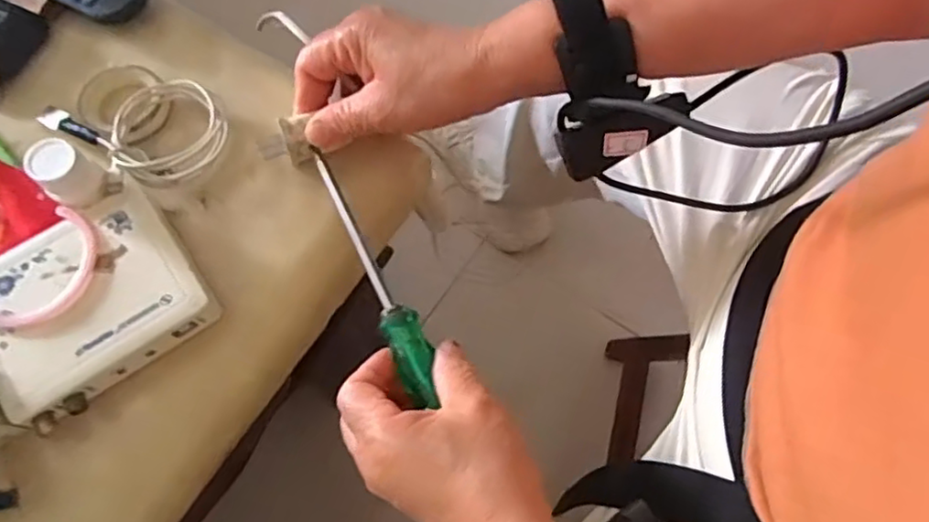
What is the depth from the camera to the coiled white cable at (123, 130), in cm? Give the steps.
Edge pixels: (37, 117), (228, 135)
Real span across the view ≈ 11.3 cm
Apparent span = sqrt((228 - 37)^2 + (135 - 117)^2) = 192 px
Focal length ≈ 660 px
Depth = focal length * real span / apparent span = 660 * 11.3 / 192 = 38.8 cm
